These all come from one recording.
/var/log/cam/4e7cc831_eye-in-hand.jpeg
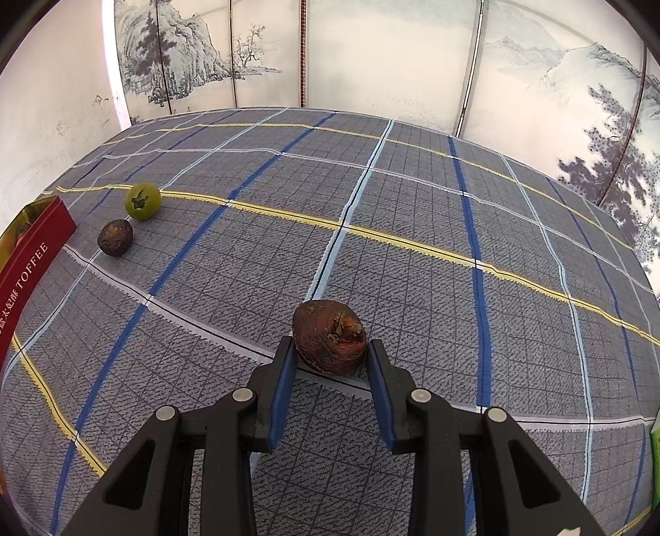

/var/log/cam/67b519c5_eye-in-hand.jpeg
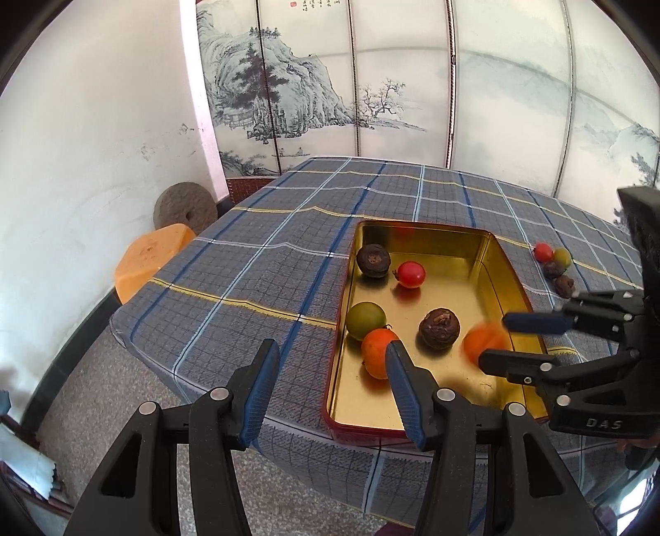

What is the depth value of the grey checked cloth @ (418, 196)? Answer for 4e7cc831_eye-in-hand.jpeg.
about 23.3 cm

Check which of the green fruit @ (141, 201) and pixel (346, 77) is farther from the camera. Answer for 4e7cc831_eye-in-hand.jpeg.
pixel (346, 77)

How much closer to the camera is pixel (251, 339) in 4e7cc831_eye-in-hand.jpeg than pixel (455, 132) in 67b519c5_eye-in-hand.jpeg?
63.7 cm

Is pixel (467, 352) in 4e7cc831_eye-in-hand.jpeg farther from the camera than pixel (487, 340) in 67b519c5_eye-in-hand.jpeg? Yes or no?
no

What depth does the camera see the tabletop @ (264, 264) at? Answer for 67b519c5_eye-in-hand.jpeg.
about 32.4 cm

